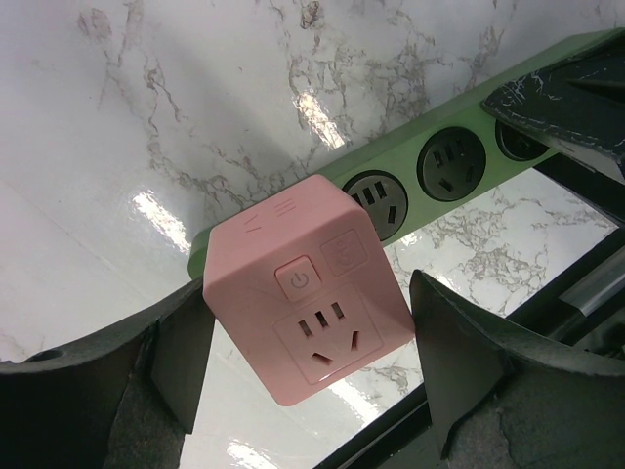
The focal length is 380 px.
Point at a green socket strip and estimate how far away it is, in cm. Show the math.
Pixel: (394, 153)
Opposite edges: (465, 93), (510, 177)
Size in pixels = sqrt((510 - 465)**2 + (177 - 93)**2) = 95 px
Real size ~ 5.0 cm
Depth = focal length * real size / size in pixels = 380 * 5.0 / 95 = 20.0 cm
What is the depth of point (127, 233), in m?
0.196
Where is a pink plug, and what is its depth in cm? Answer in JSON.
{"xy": [303, 290], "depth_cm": 12.9}
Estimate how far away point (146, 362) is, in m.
0.085
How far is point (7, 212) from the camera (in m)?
0.182
